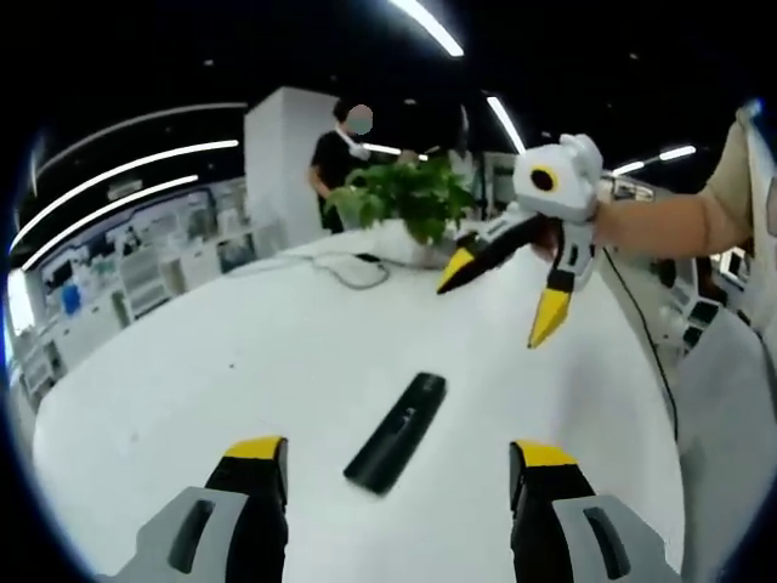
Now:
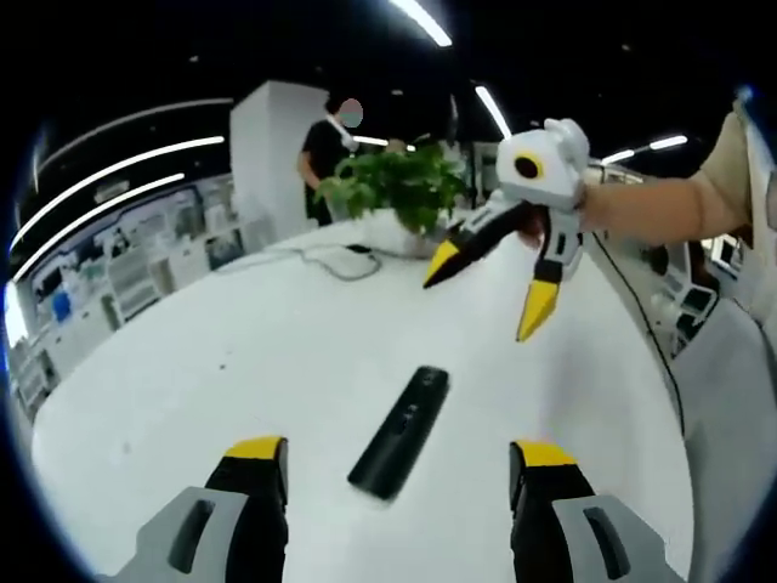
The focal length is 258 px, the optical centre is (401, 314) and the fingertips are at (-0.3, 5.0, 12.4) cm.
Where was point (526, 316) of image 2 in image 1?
[538, 323]
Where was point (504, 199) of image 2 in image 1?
[519, 211]
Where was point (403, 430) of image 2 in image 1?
[400, 430]
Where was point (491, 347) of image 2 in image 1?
[497, 355]
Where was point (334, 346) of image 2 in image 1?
[340, 351]
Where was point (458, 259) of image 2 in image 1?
[472, 267]
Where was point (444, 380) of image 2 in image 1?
[441, 386]
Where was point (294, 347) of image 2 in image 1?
[301, 351]
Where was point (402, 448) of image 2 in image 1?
[398, 447]
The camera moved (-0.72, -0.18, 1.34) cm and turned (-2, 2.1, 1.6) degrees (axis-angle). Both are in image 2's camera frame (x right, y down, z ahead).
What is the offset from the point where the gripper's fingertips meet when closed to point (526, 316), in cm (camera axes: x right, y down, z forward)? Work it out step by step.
Same point in image 1: (538, 323)
Lens distortion: small
Corrected for the turn = (538, 323) rotated by (2, -2.1, -1.6) degrees = (526, 310)
Shift in y = 310 - 316 = -6 px, too small to triangulate
Depth by eye ≈ 17.0 cm
Right of the camera ≈ 8.9 cm
Down from the camera ≈ 0.1 cm
From the fingertips = (right, down, depth) - fingertips = (8.9, 0.1, 17.0) - (-0.3, 5.0, 12.4) = (9.2, -4.9, 4.6) cm
Between the fingers? no
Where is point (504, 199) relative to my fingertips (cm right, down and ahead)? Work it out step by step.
Same point in image 1: (519, 211)
Lens distortion: too large to triangulate
Depth by eye ≈ 22.5 cm
Right of the camera ≈ 10.3 cm
Down from the camera ≈ -11.5 cm
From the fingertips = (right, down, depth) - fingertips = (10.3, -11.5, 22.5) - (-0.3, 5.0, 12.4) = (10.6, -16.5, 10.1) cm
Between the fingers? no
